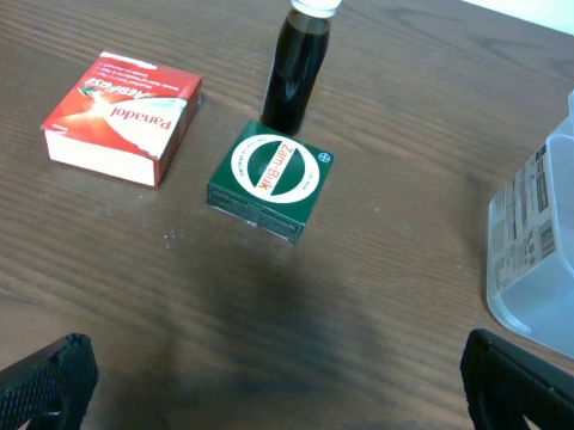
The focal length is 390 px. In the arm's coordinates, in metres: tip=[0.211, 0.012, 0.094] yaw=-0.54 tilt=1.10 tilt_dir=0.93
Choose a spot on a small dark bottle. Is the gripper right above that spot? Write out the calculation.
Small dark bottle: pixel (300, 72)
Spot straight below the gripper: (220, 420)
Gap right in the picture ≈ 0.029 m
Gap up in the picture ≈ 0.193 m
Picture right, in the arm's axes = (cos(yaw), sin(yaw)) = (cos(-0.54), sin(-0.54)) = (0.858, -0.514)
Picture up, in the arm's axes = (-sin(yaw), cos(yaw)) = (0.514, 0.858)
Move = gap right × picture right + gap up × picture up = 0.029 × (0.858, -0.514) + 0.193 × (0.514, 0.858) = (0.124, 0.151) m
Target = tip + move = (0.211, 0.012) + (0.124, 0.151) = (0.335, 0.163) m
Distance to move = √(0.124² + 0.151²) = 0.195 m
Lined up (within 0.02 m)? 0.195 ≥ 0.02, so no
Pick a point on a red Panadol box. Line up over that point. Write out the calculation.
Red Panadol box: pixel (123, 114)
Spot straight below the gripper: (220, 420)
Gap right in the picture ≈ -0.077 m
Gap up in the picture ≈ 0.161 m
Picture right, in the arm's axes = (cos(yaw), sin(yaw)) = (cos(-0.54), sin(-0.54)) = (0.858, -0.514)
Picture up, in the arm's axes = (-sin(yaw), cos(yaw)) = (0.514, 0.858)
Move = gap right × picture right + gap up × picture up = -0.077 × (0.858, -0.514) + 0.161 × (0.514, 0.858) = (0.017, 0.178) m
Target = tip + move = (0.211, 0.012) + (0.017, 0.178) = (0.228, 0.190) m
Distance to move = √(0.017² + 0.178²) = 0.179 m
Lined up already (within 0.02 m)? 0.179 ≥ 0.02, so no
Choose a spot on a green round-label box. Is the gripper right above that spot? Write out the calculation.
Green round-label box: pixel (273, 179)
Spot straight below the gripper: (220, 420)
Gap right in the picture ≈ 0.018 m
Gap up in the picture ≈ 0.129 m
Picture right, in the arm's axes = (cos(yaw), sin(yaw)) = (cos(-0.54), sin(-0.54)) = (0.858, -0.514)
Picture up, in the arm's axes = (-sin(yaw), cos(yaw)) = (0.514, 0.858)
Move = gap right × picture right + gap up × picture up = 0.018 × (0.858, -0.514) + 0.129 × (0.514, 0.858) = (0.082, 0.101) m
Target = tip + move = (0.211, 0.012) + (0.082, 0.101) = (0.293, 0.113) m
Distance to move = √(0.082² + 0.101²) = 0.130 m
Lined up (within 0.02 m)? 0.130 ≥ 0.02, so no
